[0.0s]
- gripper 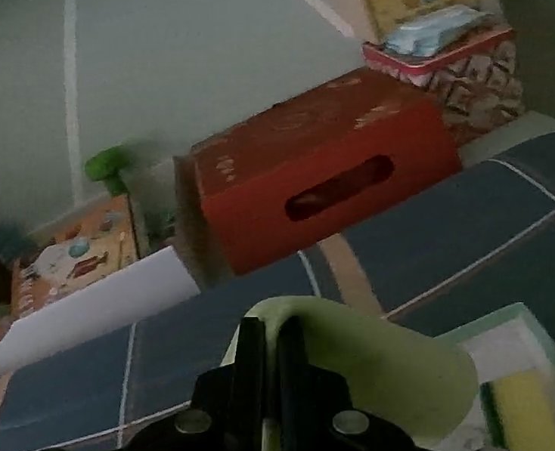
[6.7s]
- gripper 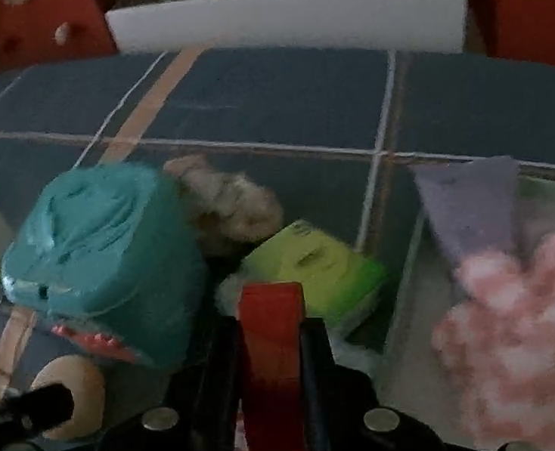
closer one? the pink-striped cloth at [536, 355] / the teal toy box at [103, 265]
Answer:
The pink-striped cloth.
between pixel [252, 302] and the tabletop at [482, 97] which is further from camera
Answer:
The tabletop at [482, 97].
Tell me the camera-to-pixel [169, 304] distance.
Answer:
8.4 in.
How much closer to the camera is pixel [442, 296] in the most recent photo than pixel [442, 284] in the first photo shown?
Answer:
5.0 in.
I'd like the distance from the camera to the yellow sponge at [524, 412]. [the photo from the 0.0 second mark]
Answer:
7.0 in.
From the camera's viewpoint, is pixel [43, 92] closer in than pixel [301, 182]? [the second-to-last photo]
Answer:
Nope.
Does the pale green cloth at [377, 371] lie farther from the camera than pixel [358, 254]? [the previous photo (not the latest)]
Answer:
Nope.
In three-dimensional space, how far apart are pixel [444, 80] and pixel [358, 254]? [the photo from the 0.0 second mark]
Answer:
12.9 in.
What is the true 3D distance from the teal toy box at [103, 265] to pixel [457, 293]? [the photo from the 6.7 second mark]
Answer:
6.7 in.
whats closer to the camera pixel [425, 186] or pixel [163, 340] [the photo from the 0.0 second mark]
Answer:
Pixel [163, 340].
